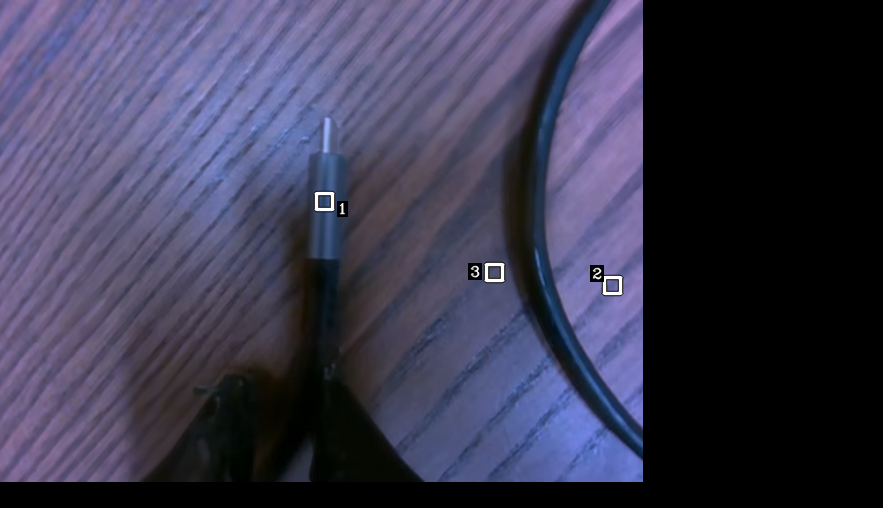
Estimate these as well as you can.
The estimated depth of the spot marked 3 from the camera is 9.5 centimetres.
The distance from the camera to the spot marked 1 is 9.4 centimetres.
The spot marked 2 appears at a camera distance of 9.4 centimetres.
